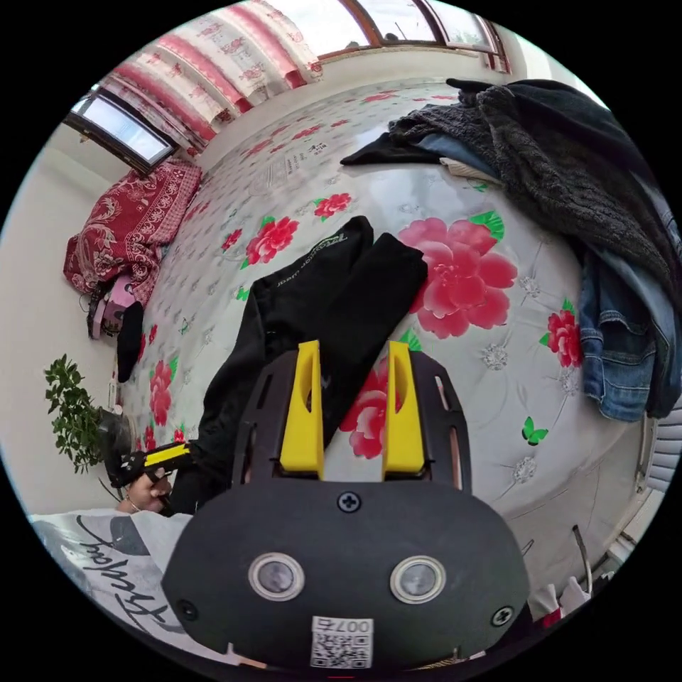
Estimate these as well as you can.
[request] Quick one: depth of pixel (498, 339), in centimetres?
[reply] 19.6 centimetres.
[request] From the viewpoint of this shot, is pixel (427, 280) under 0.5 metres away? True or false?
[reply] True.
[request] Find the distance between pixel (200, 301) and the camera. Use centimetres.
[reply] 44.3 centimetres.
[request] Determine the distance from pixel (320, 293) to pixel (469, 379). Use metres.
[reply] 0.229 metres.
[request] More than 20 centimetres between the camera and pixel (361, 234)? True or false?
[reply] True.
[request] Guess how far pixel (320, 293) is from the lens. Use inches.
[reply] 11.2 inches.
